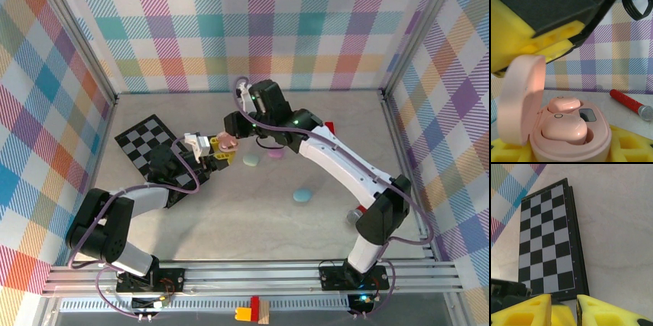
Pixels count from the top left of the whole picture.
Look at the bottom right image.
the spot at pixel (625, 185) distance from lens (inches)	18.1
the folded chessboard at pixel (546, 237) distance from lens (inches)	17.7
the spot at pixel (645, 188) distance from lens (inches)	16.9
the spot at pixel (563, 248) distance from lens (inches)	16.3
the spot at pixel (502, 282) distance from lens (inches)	6.5
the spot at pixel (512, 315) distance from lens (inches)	2.7
